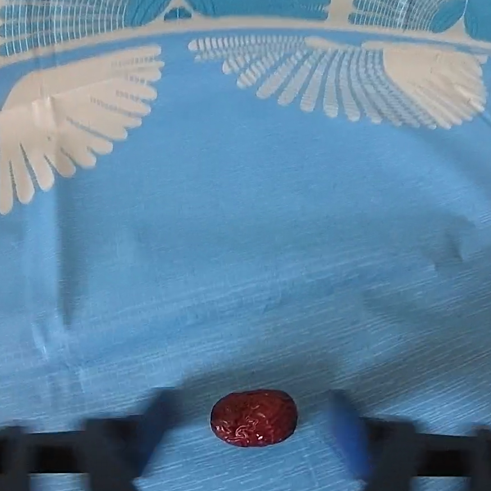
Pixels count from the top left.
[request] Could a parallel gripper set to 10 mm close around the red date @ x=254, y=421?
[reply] no
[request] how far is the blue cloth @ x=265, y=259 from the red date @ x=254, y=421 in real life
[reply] The actual distance between the red date @ x=254, y=421 and the blue cloth @ x=265, y=259 is close to 78 mm.
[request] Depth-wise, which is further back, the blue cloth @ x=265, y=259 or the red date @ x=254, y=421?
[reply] Between the blue cloth @ x=265, y=259 and the red date @ x=254, y=421, the one lying at greater depth is the blue cloth.
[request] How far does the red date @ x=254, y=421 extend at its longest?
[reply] From one end to the other, the red date @ x=254, y=421 is roughly 32 mm.
